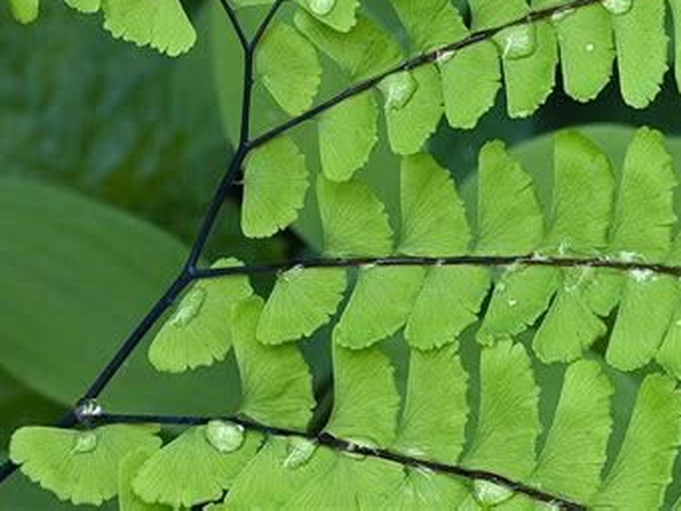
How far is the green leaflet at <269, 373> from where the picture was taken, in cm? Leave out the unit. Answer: 27.8
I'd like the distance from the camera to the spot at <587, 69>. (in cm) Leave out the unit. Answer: 27.9
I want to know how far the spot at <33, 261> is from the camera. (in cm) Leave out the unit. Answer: 35.9
